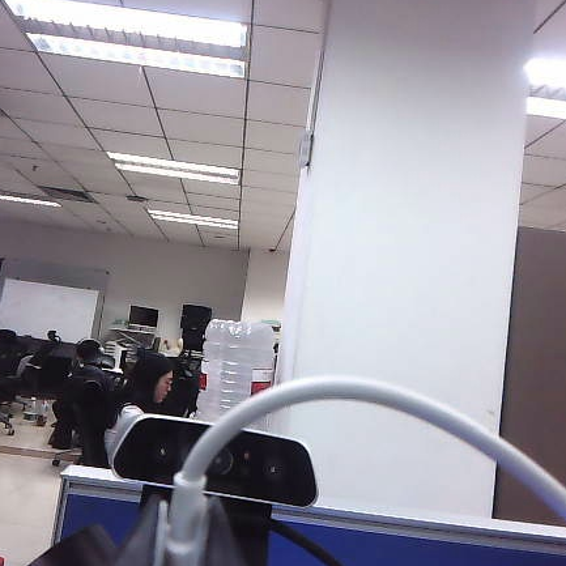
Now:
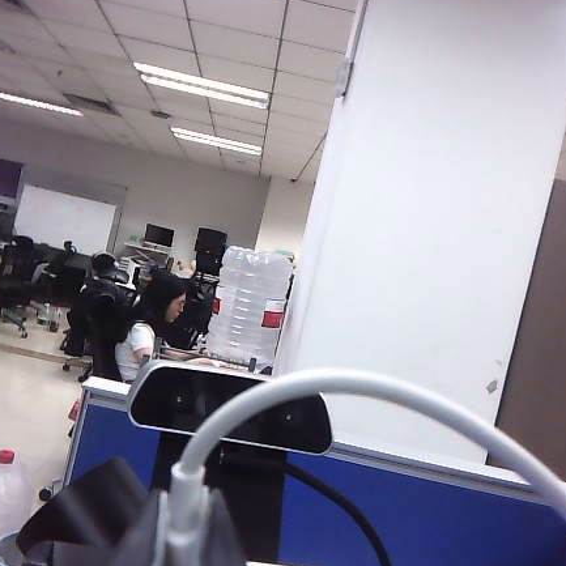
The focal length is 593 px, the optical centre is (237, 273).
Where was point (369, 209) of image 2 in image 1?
[344, 272]
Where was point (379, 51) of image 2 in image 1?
[336, 123]
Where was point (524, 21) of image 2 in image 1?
[468, 84]
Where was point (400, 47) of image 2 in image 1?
[355, 118]
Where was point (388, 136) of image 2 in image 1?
[354, 200]
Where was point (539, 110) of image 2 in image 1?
[493, 164]
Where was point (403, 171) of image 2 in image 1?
[372, 233]
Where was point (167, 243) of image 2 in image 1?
[153, 323]
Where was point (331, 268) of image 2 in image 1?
[313, 333]
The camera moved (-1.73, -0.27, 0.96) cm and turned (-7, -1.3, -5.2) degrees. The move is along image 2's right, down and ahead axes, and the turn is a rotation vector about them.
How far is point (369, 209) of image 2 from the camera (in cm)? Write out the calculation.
In image 1: (344, 272)
Lens distortion: small
Corrected for the turn = (344, 272) rotated by (7, 1.3, 5.2) degrees = (362, 210)
Shift in x = 362 - 369 = -7 px, too small to triangulate
Estimated depth ≈ 170.4 cm
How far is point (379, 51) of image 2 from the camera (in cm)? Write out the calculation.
In image 1: (336, 123)
Lens distortion: small
Corrected for the turn = (336, 123) rotated by (7, 1.3, 5.2) degrees = (371, 53)
Shift in x = 371 - 379 = -8 px, too small to triangulate
Estimated depth ≈ 171.2 cm
